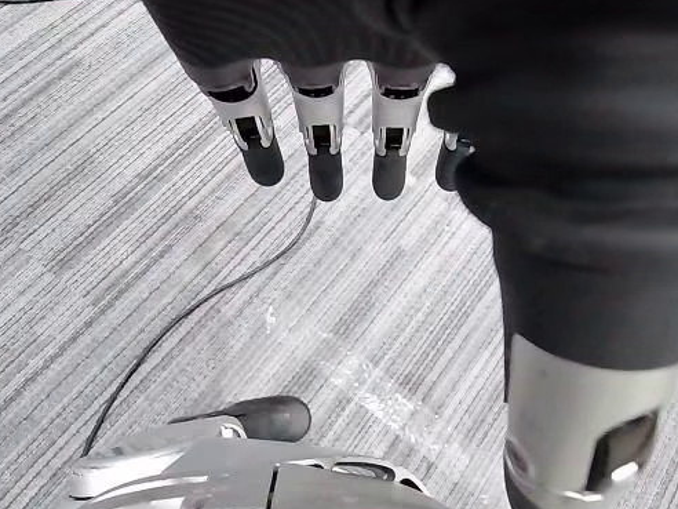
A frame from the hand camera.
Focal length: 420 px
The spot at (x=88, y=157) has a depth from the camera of 640 millimetres.
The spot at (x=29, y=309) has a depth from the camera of 566 millimetres.
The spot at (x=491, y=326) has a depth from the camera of 615 millimetres.
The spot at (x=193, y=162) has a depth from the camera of 648 millimetres.
